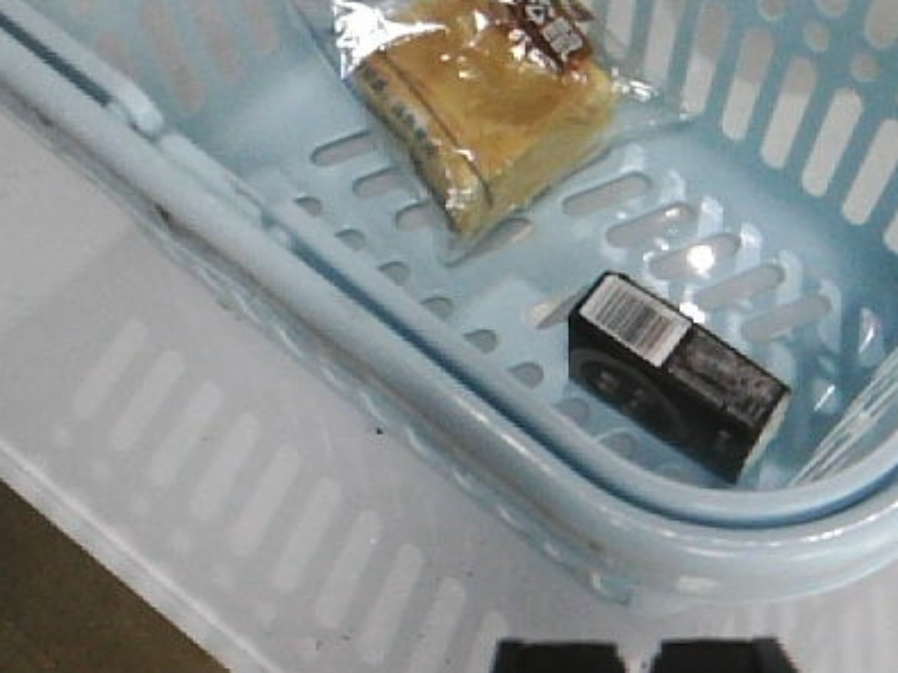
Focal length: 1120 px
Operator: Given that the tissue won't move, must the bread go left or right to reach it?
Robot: Right.
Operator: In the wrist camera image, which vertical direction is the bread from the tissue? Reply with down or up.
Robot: Up.
